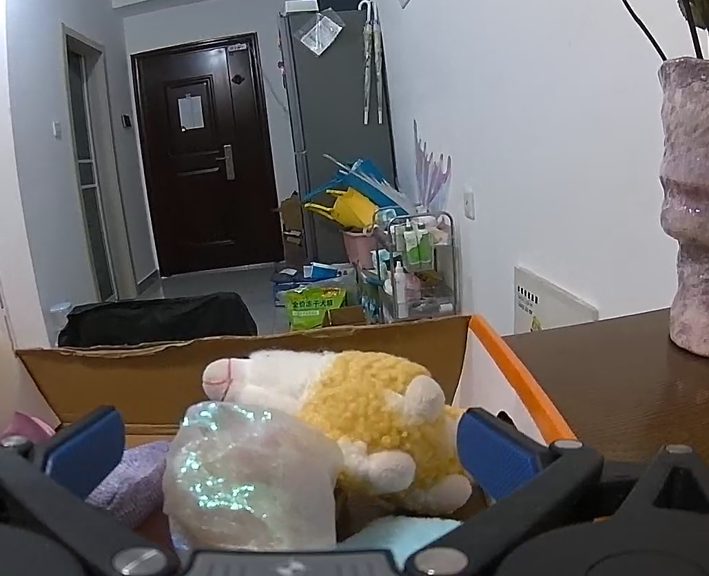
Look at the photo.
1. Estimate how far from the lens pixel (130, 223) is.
3938 mm
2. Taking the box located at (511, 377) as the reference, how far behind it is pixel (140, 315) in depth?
877 mm
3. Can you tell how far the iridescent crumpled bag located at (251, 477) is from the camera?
146 mm
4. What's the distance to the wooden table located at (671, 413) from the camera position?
292 mm
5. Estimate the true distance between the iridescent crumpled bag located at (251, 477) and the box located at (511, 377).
138 mm
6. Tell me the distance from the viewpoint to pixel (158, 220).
4472 mm
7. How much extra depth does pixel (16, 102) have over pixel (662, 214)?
1753 mm
